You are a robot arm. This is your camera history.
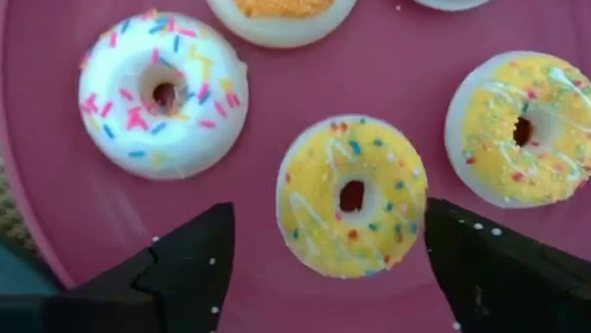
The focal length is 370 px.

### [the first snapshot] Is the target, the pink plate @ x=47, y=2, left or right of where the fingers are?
Left.

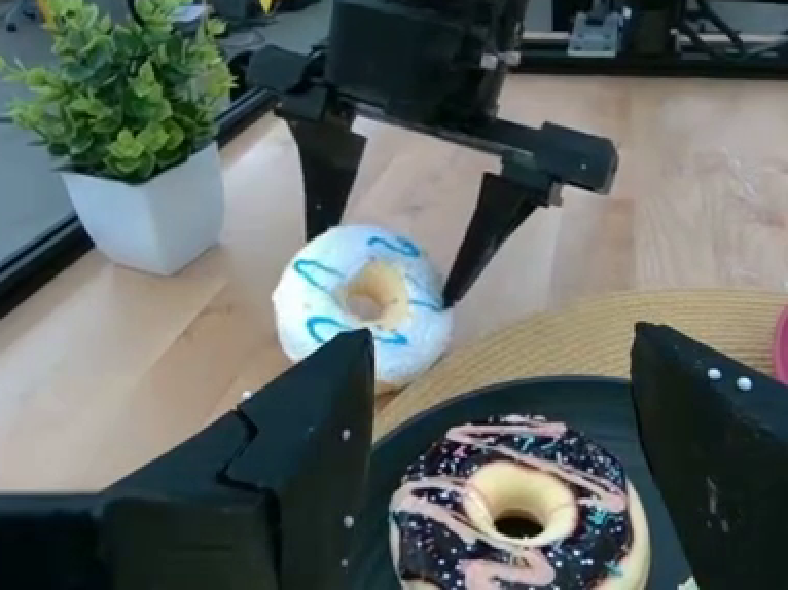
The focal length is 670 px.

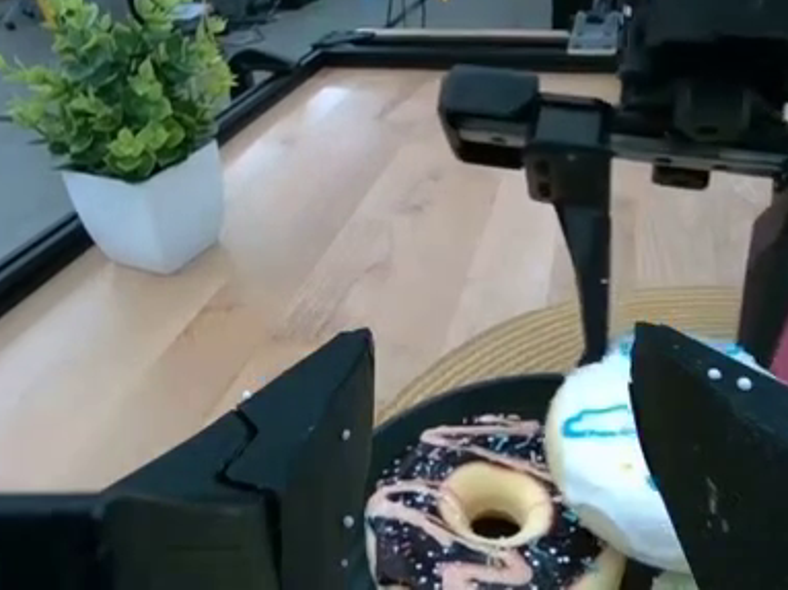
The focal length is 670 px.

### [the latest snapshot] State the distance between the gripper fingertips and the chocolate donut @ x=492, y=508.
138 mm.

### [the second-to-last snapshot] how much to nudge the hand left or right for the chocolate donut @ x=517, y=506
Right: 17 mm.

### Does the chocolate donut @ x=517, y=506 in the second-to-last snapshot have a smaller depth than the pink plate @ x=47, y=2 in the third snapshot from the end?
No.

